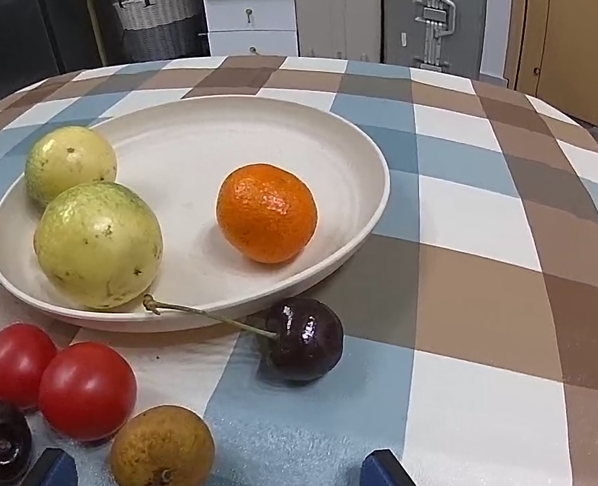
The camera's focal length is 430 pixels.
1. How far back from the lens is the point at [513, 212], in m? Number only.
0.237
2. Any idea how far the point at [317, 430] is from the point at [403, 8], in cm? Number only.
161.0
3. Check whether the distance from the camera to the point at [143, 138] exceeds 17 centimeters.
Yes
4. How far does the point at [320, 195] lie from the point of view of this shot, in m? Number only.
0.224
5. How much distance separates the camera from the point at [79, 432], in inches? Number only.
4.3
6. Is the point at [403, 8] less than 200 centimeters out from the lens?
Yes
